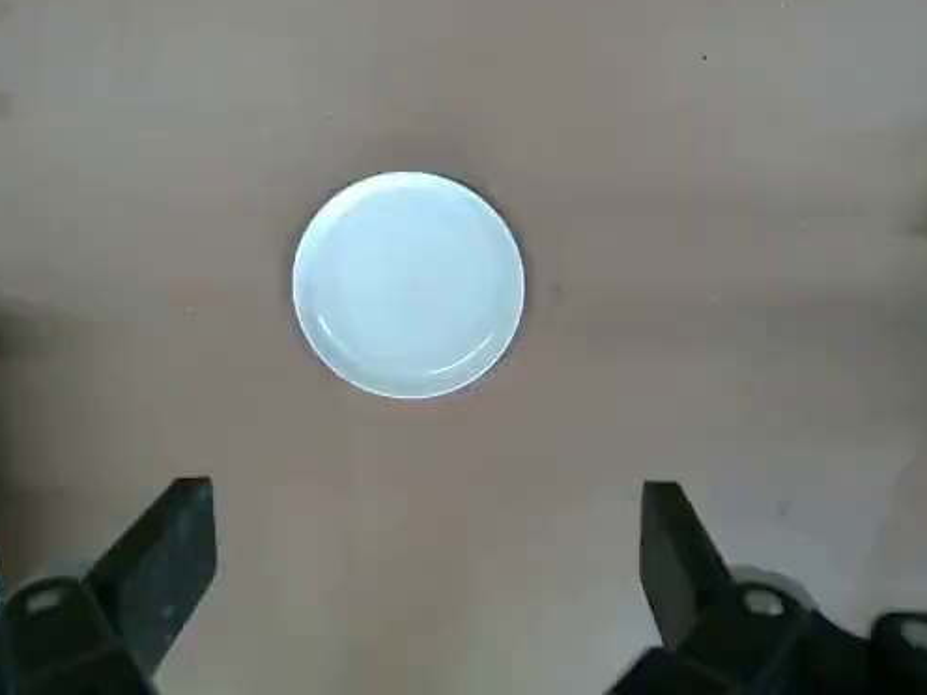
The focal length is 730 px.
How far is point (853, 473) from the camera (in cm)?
63.0
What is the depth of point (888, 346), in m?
0.61
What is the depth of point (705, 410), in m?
0.62
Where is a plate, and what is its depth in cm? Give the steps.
Position in the image: (406, 266)
Opposite edges: (294, 285), (524, 285)
Size in the image = 524 - 294 = 230 px
Real size ≈ 18.4 cm
Distance from the camera = focal length × real size / size in the image = 730 × 18.4 / 230 = 58.4 cm
